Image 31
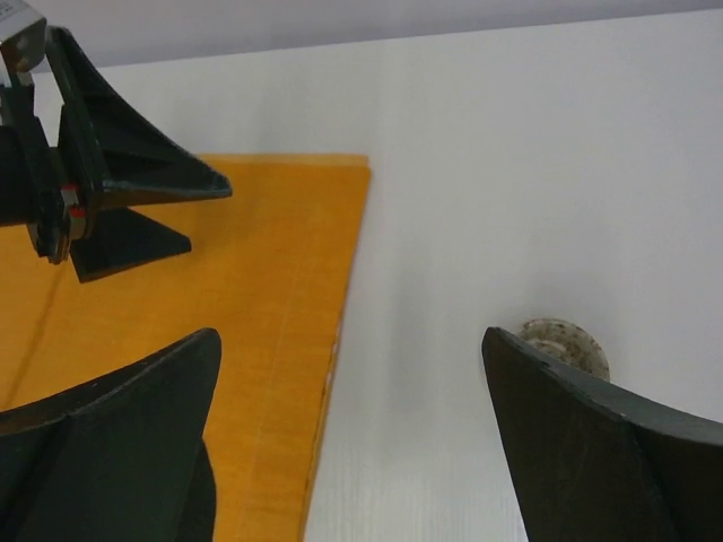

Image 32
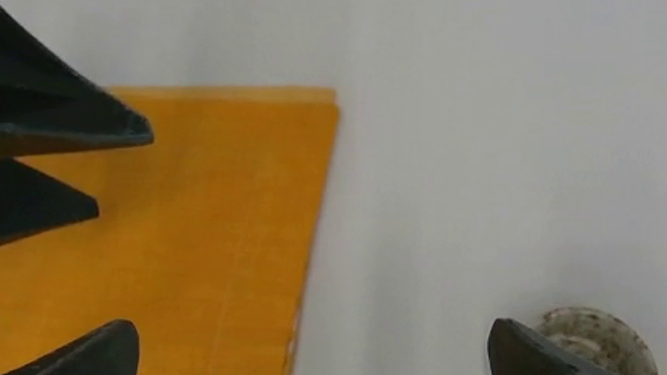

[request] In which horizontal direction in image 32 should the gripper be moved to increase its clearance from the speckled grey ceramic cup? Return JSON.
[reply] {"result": "left"}
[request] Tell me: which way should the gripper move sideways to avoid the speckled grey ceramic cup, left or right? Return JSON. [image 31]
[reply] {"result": "left"}
